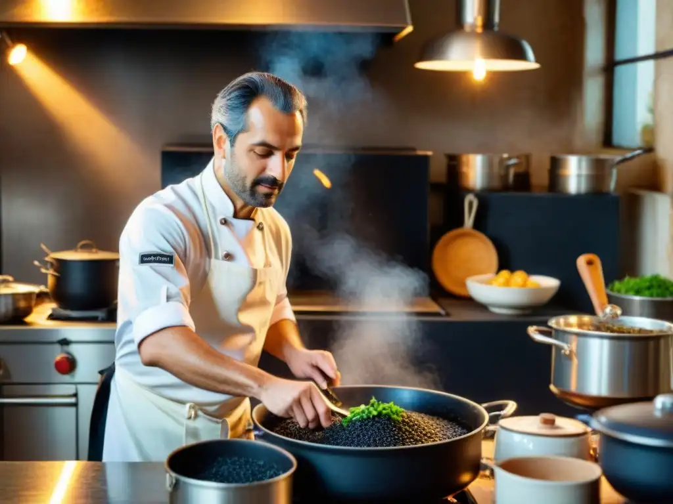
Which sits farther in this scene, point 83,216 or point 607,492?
point 83,216

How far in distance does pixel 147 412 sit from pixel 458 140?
7.51 ft

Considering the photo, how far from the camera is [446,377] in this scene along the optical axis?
3.38 meters

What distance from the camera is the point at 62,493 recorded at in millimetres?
1592

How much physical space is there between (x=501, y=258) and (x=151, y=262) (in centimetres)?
222

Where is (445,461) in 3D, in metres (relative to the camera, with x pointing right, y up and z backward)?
(0.18, -0.34, -1.42)

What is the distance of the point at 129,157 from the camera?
156 inches

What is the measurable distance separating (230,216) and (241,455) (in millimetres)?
871

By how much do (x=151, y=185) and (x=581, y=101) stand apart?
6.68 feet

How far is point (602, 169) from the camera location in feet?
12.0

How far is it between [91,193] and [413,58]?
5.24 ft

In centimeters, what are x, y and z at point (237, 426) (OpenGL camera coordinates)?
(-26, -46, -229)

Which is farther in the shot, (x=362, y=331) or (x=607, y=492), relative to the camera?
(x=362, y=331)

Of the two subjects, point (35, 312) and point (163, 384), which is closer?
point (163, 384)

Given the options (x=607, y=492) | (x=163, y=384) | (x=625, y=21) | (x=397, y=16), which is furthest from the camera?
(x=625, y=21)

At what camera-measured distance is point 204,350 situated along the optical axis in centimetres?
177

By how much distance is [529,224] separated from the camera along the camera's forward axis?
3.74 m

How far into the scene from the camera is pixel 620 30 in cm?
399

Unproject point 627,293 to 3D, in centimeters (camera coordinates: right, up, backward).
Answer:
(103, -15, -307)

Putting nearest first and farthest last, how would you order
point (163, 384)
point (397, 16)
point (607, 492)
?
point (607, 492) < point (163, 384) < point (397, 16)

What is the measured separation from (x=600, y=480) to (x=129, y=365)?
127 cm

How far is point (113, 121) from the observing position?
12.9ft

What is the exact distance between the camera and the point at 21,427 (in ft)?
10.6
